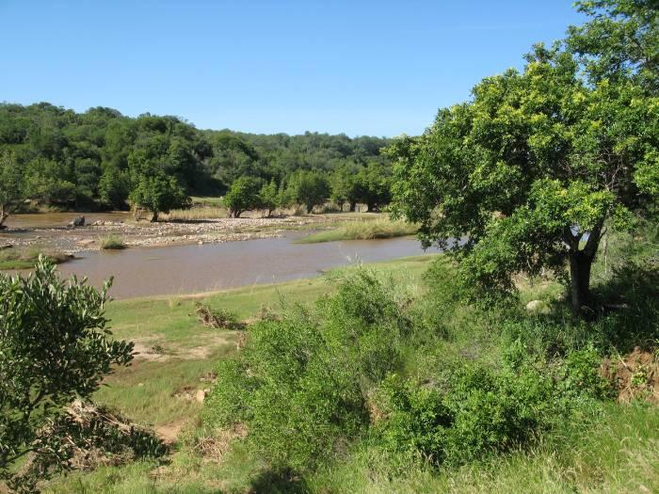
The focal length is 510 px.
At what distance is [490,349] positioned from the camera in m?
11.6

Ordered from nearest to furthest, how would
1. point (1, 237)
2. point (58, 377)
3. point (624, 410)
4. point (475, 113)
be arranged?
point (58, 377)
point (624, 410)
point (475, 113)
point (1, 237)

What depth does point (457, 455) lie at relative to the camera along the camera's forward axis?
683cm

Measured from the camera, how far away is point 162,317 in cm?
2089

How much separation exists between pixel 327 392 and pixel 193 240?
4698cm

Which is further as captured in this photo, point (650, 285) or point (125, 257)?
point (125, 257)

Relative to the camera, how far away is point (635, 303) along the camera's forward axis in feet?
39.2

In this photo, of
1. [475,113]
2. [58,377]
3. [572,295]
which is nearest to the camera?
[58,377]

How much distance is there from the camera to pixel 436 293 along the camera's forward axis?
14.5 metres

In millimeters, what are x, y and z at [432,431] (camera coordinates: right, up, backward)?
(1475, -2640, -7309)

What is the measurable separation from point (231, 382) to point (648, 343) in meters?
8.09

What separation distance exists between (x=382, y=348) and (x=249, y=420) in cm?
315

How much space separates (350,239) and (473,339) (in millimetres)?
44437

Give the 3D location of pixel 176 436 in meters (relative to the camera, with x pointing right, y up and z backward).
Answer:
(-3.35, -4.14, -11.17)

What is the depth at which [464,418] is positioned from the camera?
278 inches

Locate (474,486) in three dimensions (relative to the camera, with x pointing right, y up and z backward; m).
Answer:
(1.71, -2.81, -6.00)

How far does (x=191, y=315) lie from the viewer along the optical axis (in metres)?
20.7

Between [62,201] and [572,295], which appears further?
[62,201]

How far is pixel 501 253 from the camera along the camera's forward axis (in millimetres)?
9570

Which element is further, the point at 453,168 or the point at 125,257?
the point at 125,257

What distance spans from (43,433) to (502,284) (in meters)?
10.5

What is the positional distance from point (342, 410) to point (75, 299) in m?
4.92

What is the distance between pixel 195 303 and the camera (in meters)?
22.1
